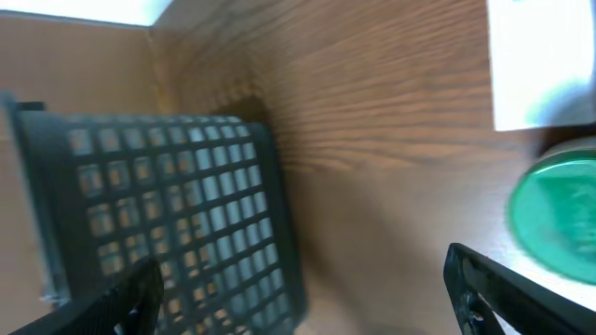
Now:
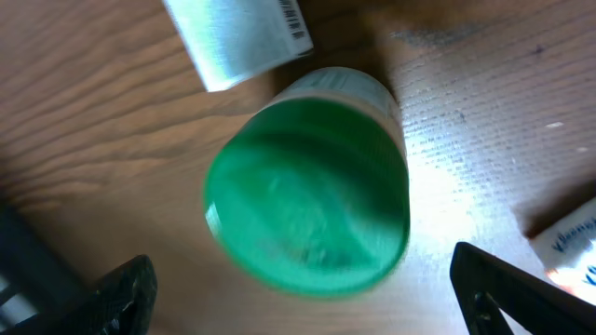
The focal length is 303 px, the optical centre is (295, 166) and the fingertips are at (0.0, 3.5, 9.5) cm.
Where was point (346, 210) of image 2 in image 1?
out of view
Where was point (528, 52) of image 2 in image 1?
out of view
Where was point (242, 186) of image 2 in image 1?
[551, 189]
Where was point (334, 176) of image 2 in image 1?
out of view
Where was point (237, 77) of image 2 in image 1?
[532, 125]
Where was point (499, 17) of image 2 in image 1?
out of view
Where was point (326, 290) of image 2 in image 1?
[581, 277]
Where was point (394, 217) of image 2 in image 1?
out of view
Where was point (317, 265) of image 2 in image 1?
[582, 255]
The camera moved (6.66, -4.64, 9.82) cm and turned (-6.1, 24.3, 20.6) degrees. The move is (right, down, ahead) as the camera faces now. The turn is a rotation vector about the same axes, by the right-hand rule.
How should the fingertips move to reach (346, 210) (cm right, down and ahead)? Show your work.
Match in image 1: out of view, so can't triangulate
Depth ≈ 8.6 cm
Right of the camera = (x - centre x) * depth / focal length = (346 - 295) * 8.6 / 303 = 1.4 cm
Down from the camera = (y - centre y) * depth / focal length = (210 - 166) * 8.6 / 303 = 1.2 cm
From the fingertips = (right, down, depth) - fingertips = (1.4, 1.2, 8.6) - (0.0, 3.5, 9.5) = (1.4, -2.3, -0.9) cm
Between the fingers? no
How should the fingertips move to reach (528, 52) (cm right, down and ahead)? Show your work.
Match in image 1: out of view, so can't triangulate
Depth ≈ 12.6 cm
Right of the camera = (x - centre x) * depth / focal length = (528 - 295) * 12.6 / 303 = 9.7 cm
Down from the camera = (y - centre y) * depth / focal length = (52 - 166) * 12.6 / 303 = -4.7 cm
From the fingertips = (right, down, depth) - fingertips = (9.7, -4.7, 12.6) - (0.0, 3.5, 9.5) = (9.7, -8.2, 3.1) cm
Between the fingers? no
